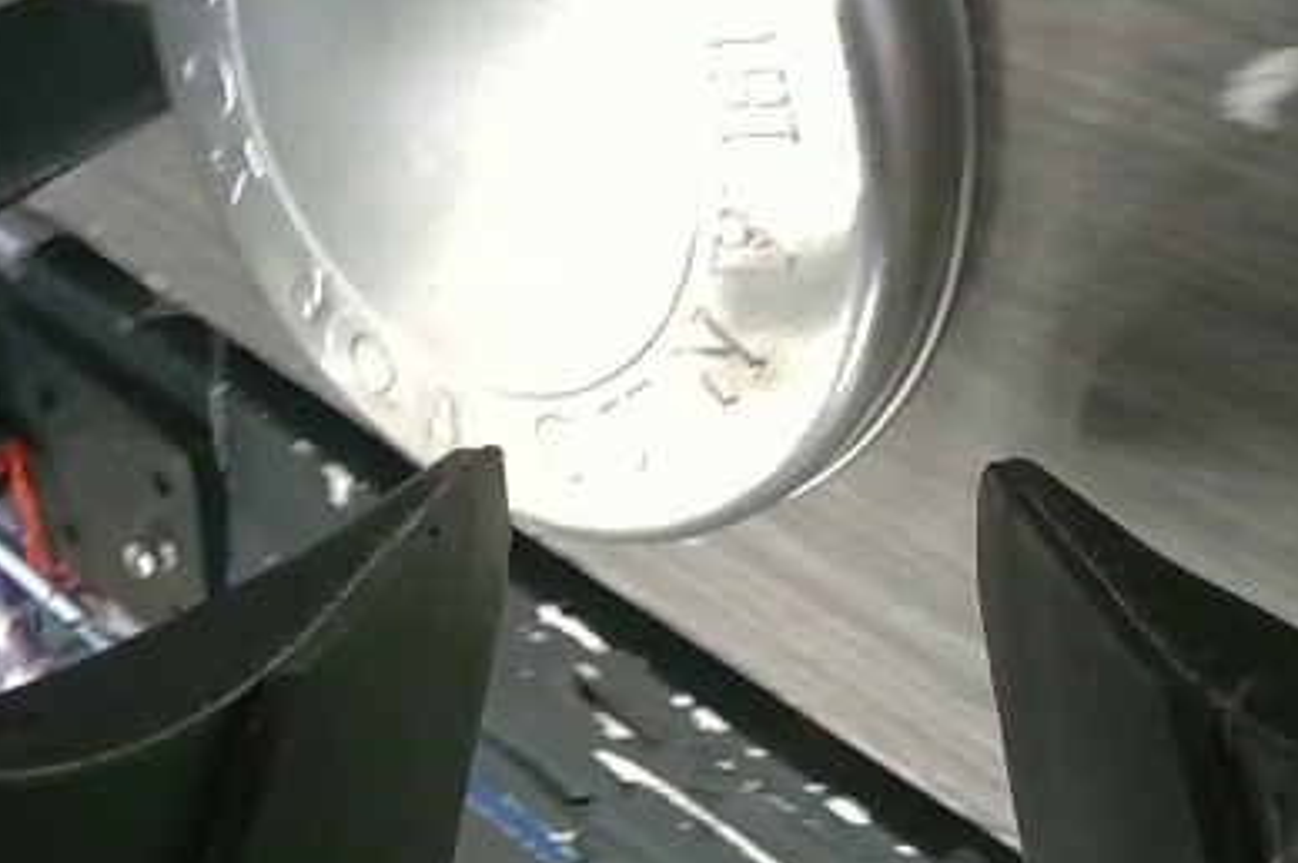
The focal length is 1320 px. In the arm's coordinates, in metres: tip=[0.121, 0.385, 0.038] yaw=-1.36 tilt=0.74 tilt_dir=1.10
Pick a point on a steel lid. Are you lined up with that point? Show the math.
Steel lid: at (563, 41)
Where the gripper would land, going straight down: (800, 438)
Error right in the image ≈ -0.032 m
Error up in the image ≈ 0.045 m
Image right, in the arm's axes = (cos(yaw), sin(yaw)) = (cos(-1.36), sin(-1.36)) = (0.209, -0.978)
Image up, in the arm's axes = (-sin(yaw), cos(yaw)) = (0.978, 0.209)
Move = error right × image right + error up × image up = -0.032 × (0.209, -0.978) + 0.045 × (0.978, 0.209) = (0.037, 0.041) m
New position = tip + move = (0.121, 0.385) + (0.037, 0.041) = (0.158, 0.426) m
Length of the move = √(0.037² + 0.041²) = 0.055 m
Lined up (within 0.02 m)? 0.055 ≥ 0.02, so no
